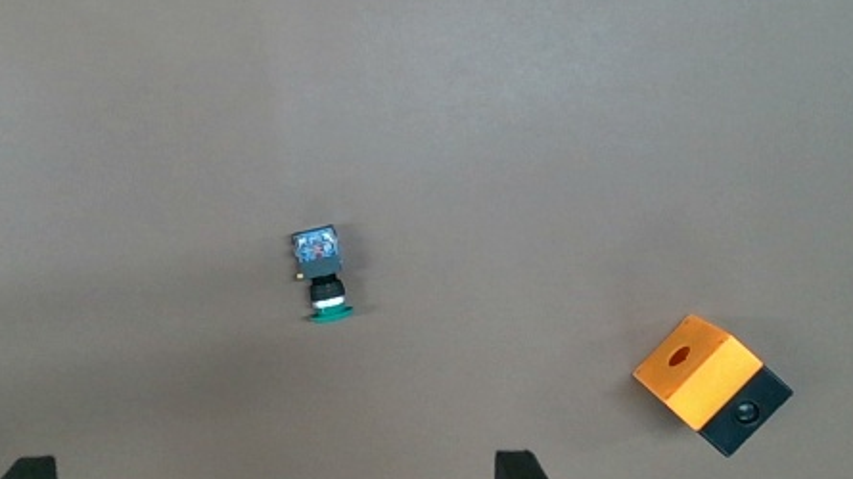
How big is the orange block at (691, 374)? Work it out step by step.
True size ≈ 7.0 cm
Edge pixels: (665, 404), (729, 335)
Size in the image = sqrt((729 - 665)^2 + (404 - 335)^2) = 94 px
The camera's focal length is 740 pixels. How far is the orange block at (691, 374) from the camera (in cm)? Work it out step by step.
Distance = focal length * true size / size in the image = 740 * 7.0 / 94 = 55.1 cm
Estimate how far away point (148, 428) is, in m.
0.664
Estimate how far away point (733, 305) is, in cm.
62.2
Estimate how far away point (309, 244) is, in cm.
61.6
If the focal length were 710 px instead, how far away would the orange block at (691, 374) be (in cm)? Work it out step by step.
Distance = focal length * true size / size in the image = 710 * 7.0 / 94 = 52.9 cm
